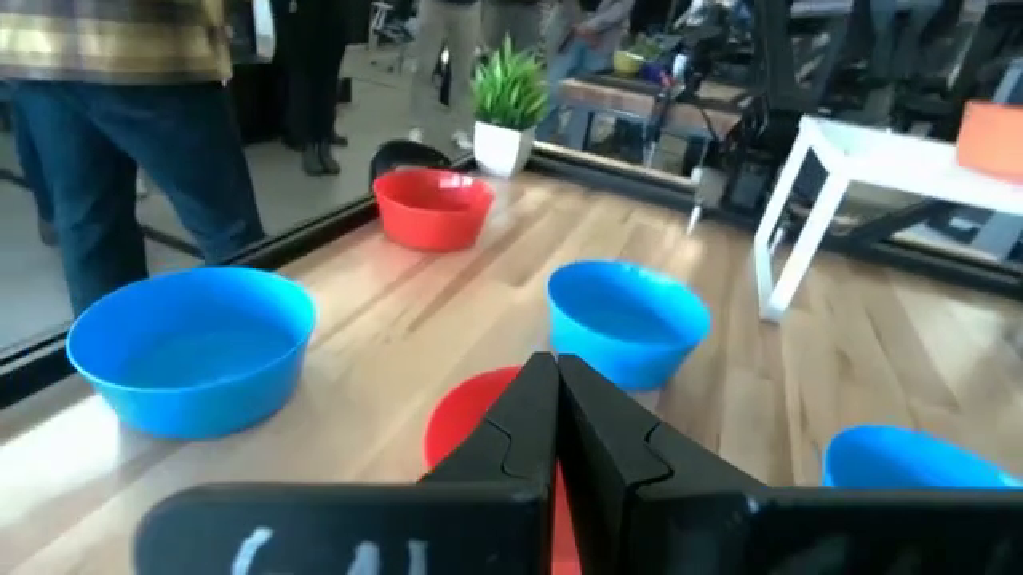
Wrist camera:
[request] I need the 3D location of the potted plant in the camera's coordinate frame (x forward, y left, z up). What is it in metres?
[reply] (0.690, 0.008, 0.272)
